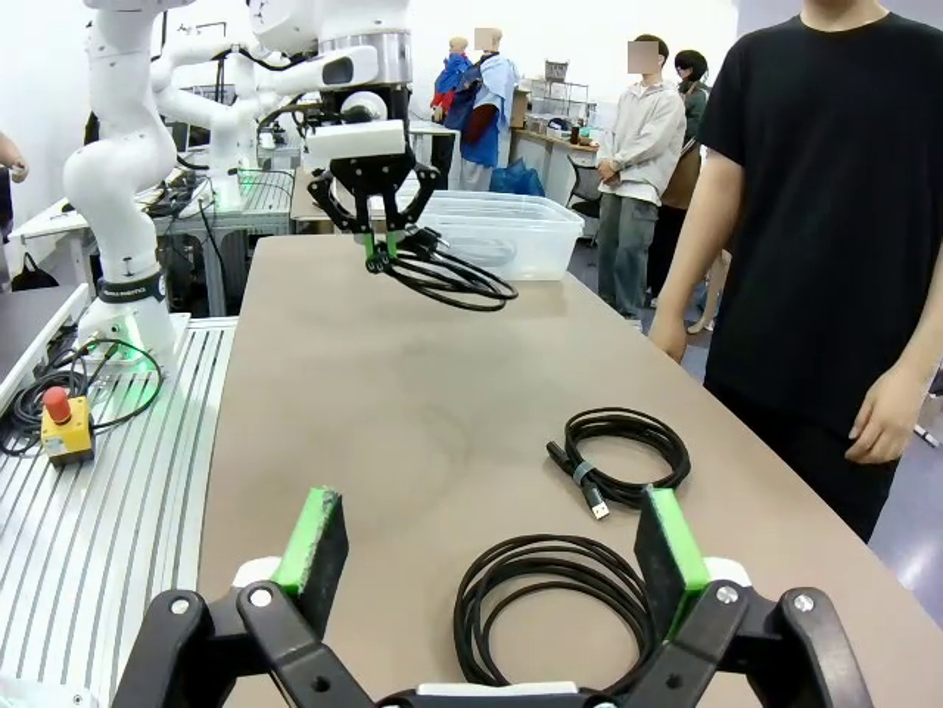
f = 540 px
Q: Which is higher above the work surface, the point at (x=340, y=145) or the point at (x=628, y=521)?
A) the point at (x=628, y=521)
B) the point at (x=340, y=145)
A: B
